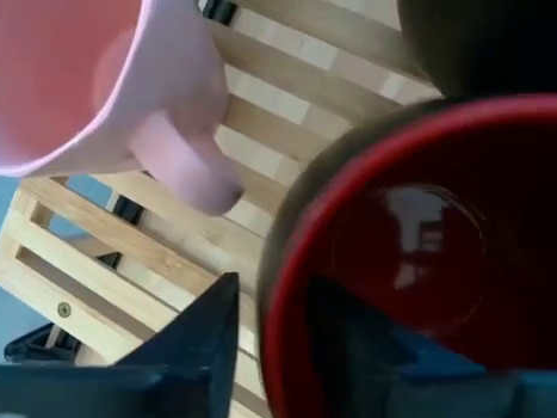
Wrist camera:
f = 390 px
Question: With depth held fixed, what translation aligns the gripper with the pink mug at (28, 84)? Measure in inches. Positive means right and up.
Answer: (-3.5, +2.1)

Question: For alignment with the red-lined mug at (446, 239), would you move the gripper left or right?
Answer: right

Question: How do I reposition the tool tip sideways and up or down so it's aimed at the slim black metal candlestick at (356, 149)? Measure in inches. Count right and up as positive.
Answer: not in the image

